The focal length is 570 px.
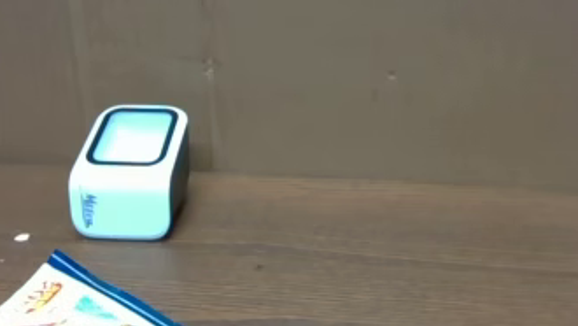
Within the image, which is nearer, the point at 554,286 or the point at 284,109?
the point at 554,286

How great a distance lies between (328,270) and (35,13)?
1.395 feet

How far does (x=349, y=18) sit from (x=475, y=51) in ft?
0.435

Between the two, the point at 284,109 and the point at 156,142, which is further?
the point at 284,109

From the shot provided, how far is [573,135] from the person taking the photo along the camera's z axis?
597 mm

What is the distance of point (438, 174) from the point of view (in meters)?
0.633

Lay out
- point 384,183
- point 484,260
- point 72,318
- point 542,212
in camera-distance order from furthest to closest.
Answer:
point 384,183, point 542,212, point 484,260, point 72,318

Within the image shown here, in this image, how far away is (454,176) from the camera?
0.631 metres

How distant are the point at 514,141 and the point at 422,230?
168mm

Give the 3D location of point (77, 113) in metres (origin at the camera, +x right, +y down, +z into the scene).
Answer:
(-0.241, -0.056, 0.664)

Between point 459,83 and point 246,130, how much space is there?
237mm

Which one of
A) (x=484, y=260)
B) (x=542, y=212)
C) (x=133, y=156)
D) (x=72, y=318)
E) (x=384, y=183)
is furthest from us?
(x=384, y=183)

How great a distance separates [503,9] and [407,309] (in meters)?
0.323

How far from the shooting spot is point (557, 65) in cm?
57.3

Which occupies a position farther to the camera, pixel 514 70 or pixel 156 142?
pixel 514 70

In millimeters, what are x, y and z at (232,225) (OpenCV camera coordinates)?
(-53, 59, 539)

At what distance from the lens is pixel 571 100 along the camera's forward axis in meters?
0.584

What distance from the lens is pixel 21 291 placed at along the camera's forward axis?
38.3 centimetres

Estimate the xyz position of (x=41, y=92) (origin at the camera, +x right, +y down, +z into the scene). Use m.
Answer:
(-0.281, -0.080, 0.661)

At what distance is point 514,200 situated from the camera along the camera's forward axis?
58.6 cm

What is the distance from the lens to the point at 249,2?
593mm

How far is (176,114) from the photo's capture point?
0.563 metres

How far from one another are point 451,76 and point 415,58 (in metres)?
0.041
